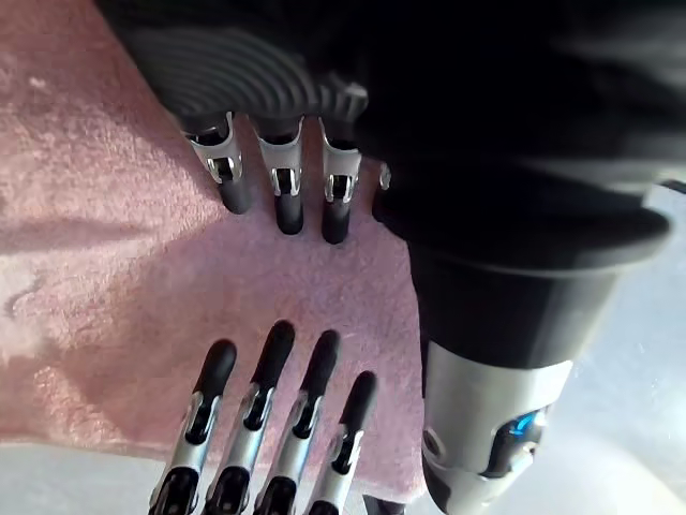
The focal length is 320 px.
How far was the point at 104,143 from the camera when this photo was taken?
0.454 feet

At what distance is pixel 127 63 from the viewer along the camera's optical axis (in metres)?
0.113

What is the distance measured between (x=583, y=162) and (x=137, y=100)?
15.9 cm

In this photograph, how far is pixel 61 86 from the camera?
110 millimetres

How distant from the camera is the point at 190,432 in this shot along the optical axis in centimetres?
15.2

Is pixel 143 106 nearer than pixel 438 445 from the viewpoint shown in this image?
No

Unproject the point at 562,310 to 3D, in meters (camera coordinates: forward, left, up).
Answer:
(0.069, -0.045, -0.010)

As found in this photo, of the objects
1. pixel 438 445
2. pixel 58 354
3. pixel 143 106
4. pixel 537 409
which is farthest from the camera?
pixel 58 354

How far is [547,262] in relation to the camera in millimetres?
65

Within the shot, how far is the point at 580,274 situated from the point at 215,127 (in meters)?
0.103

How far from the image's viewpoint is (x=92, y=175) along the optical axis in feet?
0.453

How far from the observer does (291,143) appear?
106 millimetres

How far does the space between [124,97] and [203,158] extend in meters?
0.057

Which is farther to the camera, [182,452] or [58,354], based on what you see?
[58,354]

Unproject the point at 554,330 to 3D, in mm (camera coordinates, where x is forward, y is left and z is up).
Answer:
(73, -46, -15)

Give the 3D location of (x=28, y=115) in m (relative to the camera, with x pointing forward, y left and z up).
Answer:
(0.111, 0.112, 0.052)

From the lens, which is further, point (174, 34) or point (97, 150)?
point (97, 150)

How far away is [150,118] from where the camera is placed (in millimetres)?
137

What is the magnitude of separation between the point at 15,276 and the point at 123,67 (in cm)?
10.2

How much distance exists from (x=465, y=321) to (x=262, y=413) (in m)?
0.121

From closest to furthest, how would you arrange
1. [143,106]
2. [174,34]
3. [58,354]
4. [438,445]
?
[174,34] → [438,445] → [143,106] → [58,354]

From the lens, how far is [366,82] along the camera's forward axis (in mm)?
71

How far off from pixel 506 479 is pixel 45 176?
206 millimetres
